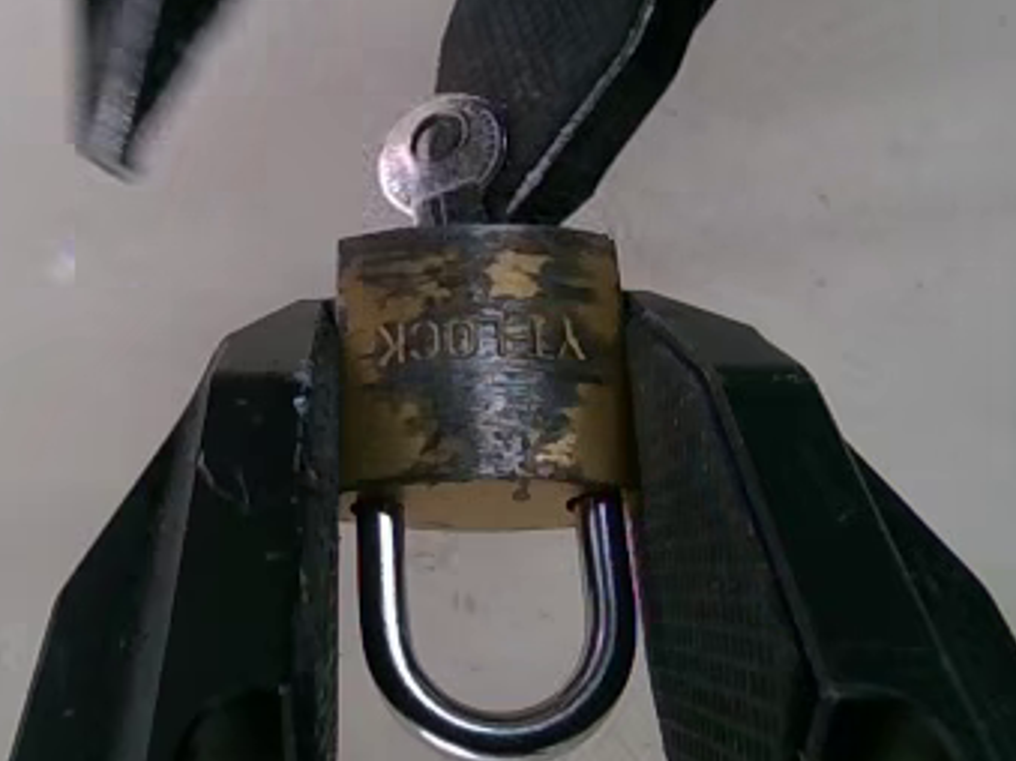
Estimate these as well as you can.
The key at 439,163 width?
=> 1.3 cm.
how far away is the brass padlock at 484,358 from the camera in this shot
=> 9.2 cm.
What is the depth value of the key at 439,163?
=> 10.8 cm.
